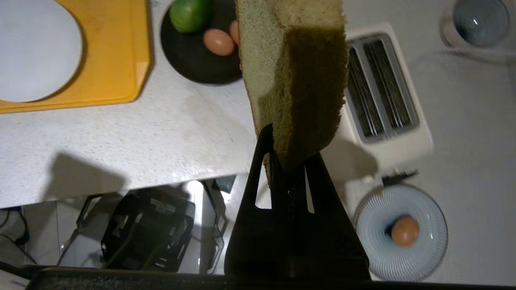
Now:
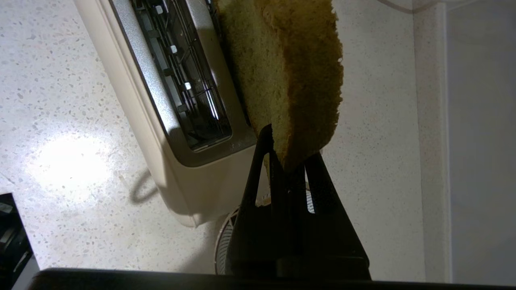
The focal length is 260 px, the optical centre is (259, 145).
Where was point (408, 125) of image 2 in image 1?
out of view
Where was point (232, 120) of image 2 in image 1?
[387, 116]
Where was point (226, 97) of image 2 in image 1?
[383, 105]
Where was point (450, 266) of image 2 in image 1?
out of view
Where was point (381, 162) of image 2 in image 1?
[499, 176]
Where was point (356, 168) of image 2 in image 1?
[472, 178]
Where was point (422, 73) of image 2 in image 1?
out of view
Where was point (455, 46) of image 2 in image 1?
out of view
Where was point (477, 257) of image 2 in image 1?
out of view
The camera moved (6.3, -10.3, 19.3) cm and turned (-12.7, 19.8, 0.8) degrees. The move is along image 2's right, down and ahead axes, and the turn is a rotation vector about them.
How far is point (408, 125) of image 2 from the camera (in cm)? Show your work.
Match in image 1: out of view, so can't triangulate
Estimated depth ≈ 46.9 cm
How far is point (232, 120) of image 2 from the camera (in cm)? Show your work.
Match in image 1: (387, 116)
Lens distortion: small
Corrected for the turn = (387, 116) rotated by (12.7, -19.8, -0.8) degrees = (291, 60)
Shift in y = 60 - 120 = -60 px
Pixels from centre = 60 - 145 = -85 px
Depth = (focal length * move down - pixels from centre * move ahead) / shift = (260 * (-10.3) - (-85) * 19.3) / (-60) = (-2678 - (-1640.5)) / (-60) = -1037.5 / (-60) = 17.3 cm
